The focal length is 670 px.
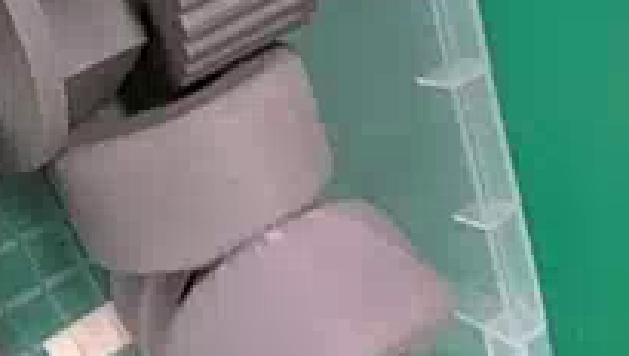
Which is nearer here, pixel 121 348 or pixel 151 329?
pixel 151 329

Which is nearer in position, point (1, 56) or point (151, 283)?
point (1, 56)

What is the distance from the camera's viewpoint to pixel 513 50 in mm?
399

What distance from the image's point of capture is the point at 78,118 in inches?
8.54

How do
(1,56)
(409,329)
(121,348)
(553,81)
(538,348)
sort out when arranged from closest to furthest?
(1,56) < (409,329) < (538,348) < (121,348) < (553,81)

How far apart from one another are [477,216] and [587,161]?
0.874ft

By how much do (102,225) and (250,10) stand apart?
83mm

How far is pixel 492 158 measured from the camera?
204 mm

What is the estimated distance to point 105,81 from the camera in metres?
0.206

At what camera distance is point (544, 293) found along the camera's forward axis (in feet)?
1.499

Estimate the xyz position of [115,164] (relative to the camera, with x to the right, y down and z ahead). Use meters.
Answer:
(-0.061, -0.004, 0.198)

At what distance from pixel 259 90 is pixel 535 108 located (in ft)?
0.853

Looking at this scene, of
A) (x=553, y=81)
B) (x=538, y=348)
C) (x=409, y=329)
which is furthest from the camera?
(x=553, y=81)

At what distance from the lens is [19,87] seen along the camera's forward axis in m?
0.174

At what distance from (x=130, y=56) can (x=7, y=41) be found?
0.145ft

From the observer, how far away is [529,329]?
22.9cm

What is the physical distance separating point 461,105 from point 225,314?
91 millimetres

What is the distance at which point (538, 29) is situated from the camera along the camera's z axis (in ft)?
1.330

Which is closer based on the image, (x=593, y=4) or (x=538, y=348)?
(x=538, y=348)

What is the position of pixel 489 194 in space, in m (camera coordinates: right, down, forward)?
(0.052, 0.005, 0.210)

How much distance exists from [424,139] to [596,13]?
0.248 meters

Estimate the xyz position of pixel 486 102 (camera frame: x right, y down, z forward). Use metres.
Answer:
(0.047, -0.021, 0.196)

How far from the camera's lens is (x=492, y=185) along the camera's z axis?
20.8cm
